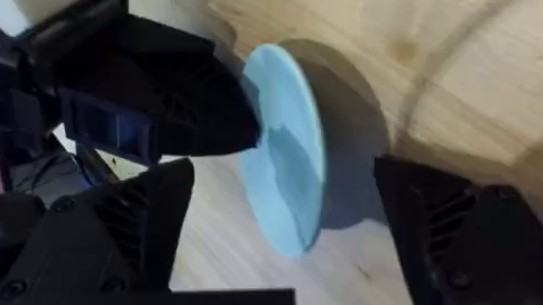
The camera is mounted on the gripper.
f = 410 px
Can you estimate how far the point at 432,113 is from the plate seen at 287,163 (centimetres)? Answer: 8.0 cm.
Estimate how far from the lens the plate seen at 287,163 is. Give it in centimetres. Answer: 22.3 cm.
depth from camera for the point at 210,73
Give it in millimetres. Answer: 252 mm.
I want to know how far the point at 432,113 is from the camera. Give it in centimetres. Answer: 17.8 cm.
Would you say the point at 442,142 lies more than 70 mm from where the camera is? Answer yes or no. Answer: Yes.
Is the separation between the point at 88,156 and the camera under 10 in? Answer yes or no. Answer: No.
